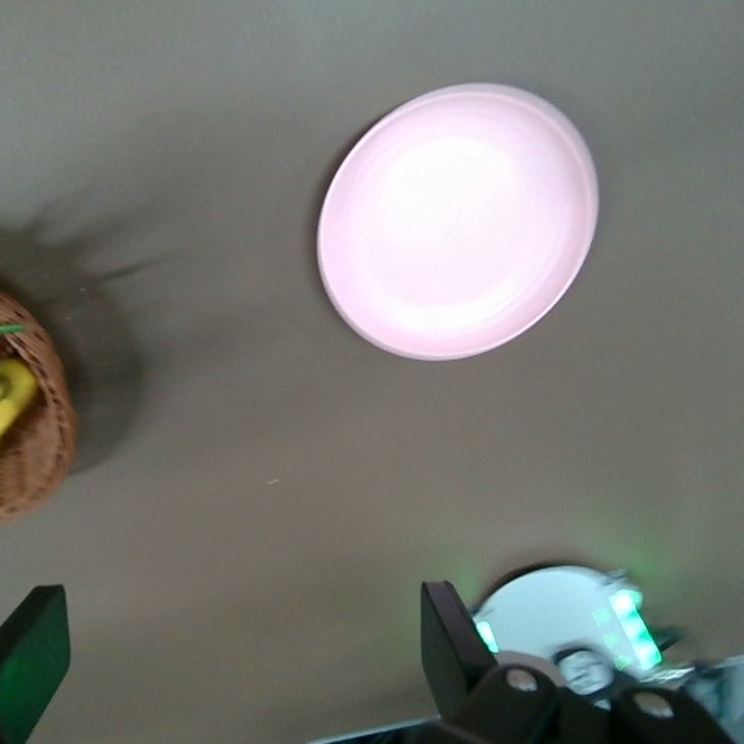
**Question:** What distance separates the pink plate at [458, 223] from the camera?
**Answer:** About 17.4 in.

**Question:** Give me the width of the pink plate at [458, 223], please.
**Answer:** About 8.0 in.

